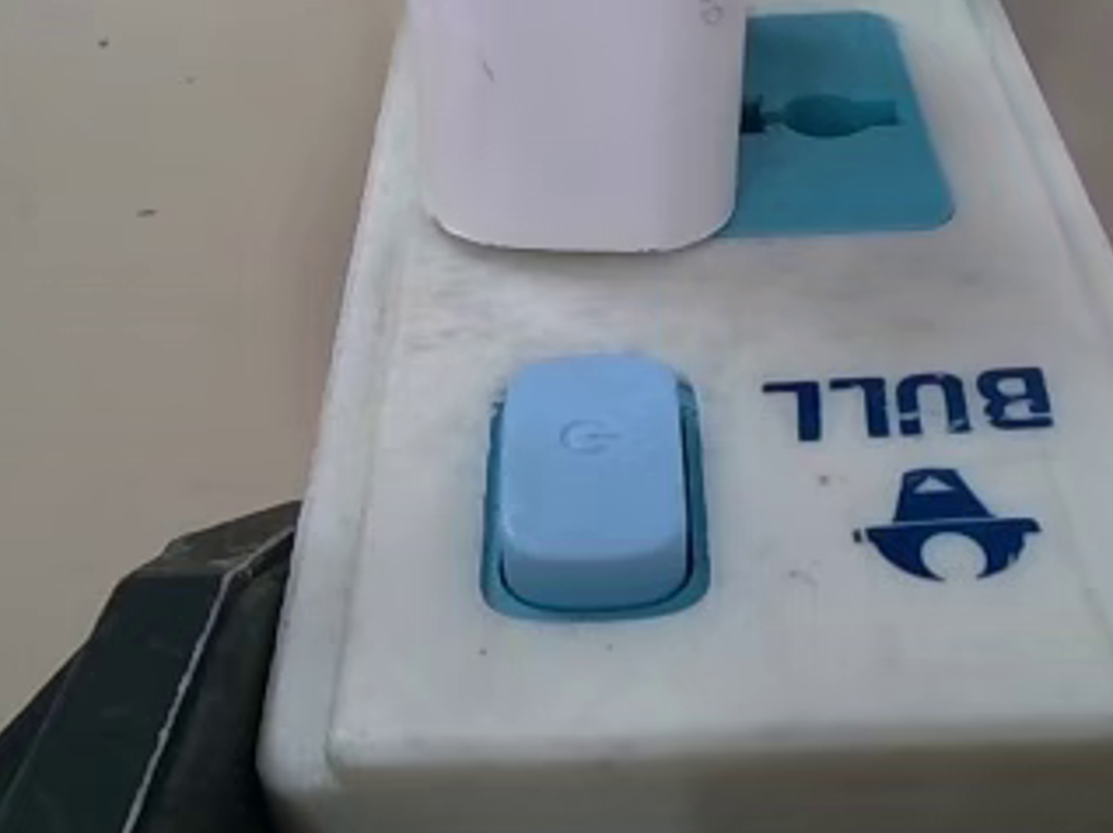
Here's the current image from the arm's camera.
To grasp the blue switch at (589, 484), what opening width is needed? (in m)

0.012 m

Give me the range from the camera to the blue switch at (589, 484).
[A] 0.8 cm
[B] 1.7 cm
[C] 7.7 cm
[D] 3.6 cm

C

